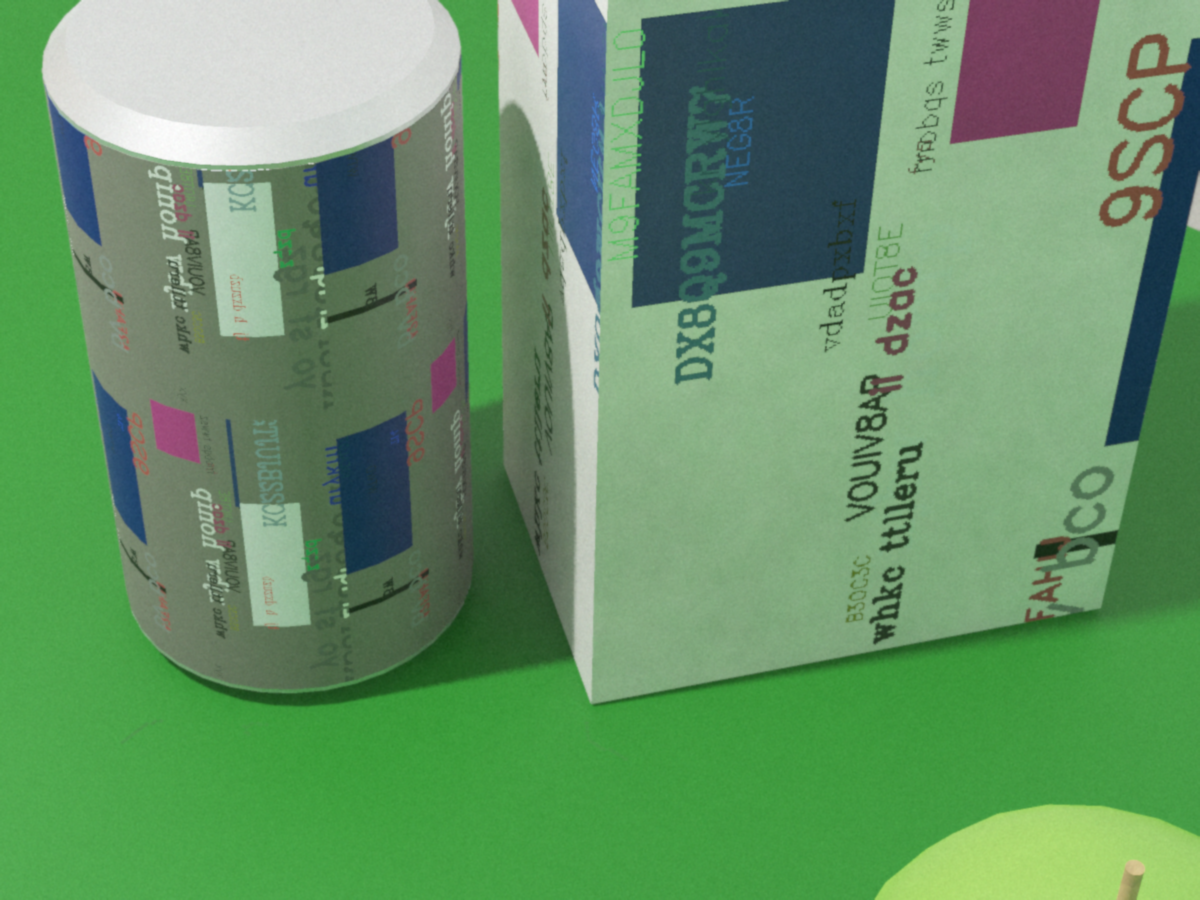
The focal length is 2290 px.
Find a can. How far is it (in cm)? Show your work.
Location: (274, 322)
Edge pixels: (87, 349), (467, 339)
Apparent span = √((467 - 87)² + (349 - 339)²) = 380 px
Physical span ≈ 6.4 cm
Depth = focal length × physical span / apparent span = 2290 × 6.4 / 380 = 38.6 cm
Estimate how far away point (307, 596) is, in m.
0.399
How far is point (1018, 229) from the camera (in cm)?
37.1
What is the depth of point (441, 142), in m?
0.361
